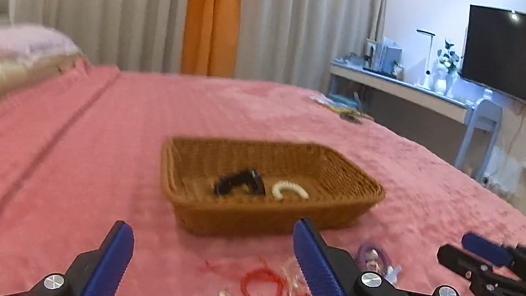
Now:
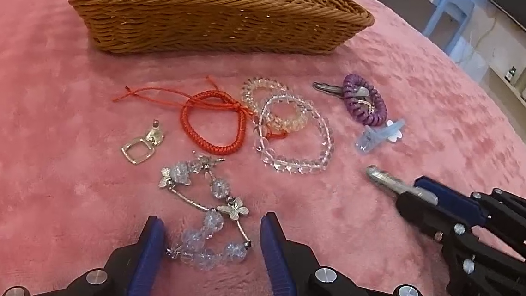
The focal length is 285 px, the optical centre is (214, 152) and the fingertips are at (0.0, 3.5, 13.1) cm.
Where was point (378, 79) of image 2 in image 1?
[391, 238]
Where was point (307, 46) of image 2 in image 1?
[333, 222]
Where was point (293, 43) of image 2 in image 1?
[323, 222]
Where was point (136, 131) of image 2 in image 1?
[213, 291]
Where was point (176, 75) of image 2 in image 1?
[239, 253]
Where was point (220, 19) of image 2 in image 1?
[270, 217]
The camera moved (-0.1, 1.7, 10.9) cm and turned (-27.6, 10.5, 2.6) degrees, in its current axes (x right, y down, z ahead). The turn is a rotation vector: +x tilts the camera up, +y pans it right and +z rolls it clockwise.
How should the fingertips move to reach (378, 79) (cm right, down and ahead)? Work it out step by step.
In image 1: (391, 238)
Lens distortion: too large to triangulate
Depth by eye: about 27.1 cm
Right of the camera: about 18.3 cm
Down from the camera: about -8.0 cm
From the fingertips = (right, down, depth) - fingertips = (18.3, -8.0, 27.1) - (0.0, 3.5, 13.1) = (18.3, -11.5, 14.0) cm
Between the fingers? no
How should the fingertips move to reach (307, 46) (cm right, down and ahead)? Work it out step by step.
In image 1: (333, 222)
Lens distortion: too large to triangulate
Depth by eye: about 25.2 cm
Right of the camera: about 9.0 cm
Down from the camera: about -10.3 cm
From the fingertips = (right, down, depth) - fingertips = (9.0, -10.3, 25.2) - (0.0, 3.5, 13.1) = (9.0, -13.8, 12.1) cm
Between the fingers? no
